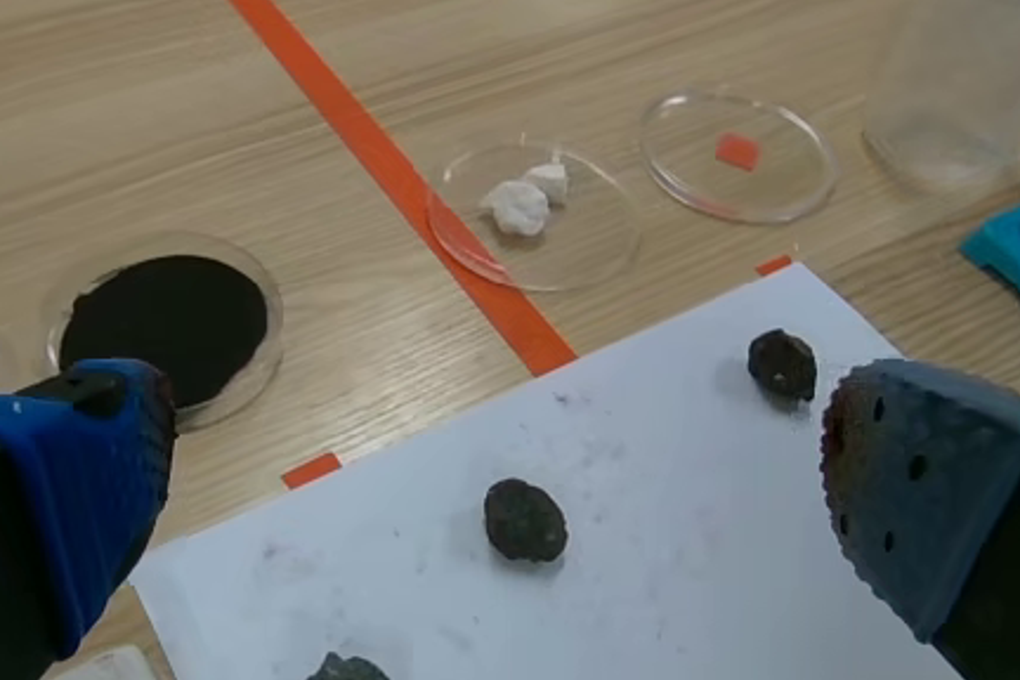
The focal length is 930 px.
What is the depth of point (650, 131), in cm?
44.2
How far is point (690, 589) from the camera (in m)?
0.299
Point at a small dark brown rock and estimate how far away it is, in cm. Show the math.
Location: (782, 362)
Opposite edges: (749, 364), (815, 364)
Size in pixels = 815 - 749 = 66 px
True size ~ 2.3 cm
Distance = focal length * true size / size in pixels = 930 * 2.3 / 66 = 32.4 cm
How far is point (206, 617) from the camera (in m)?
0.282
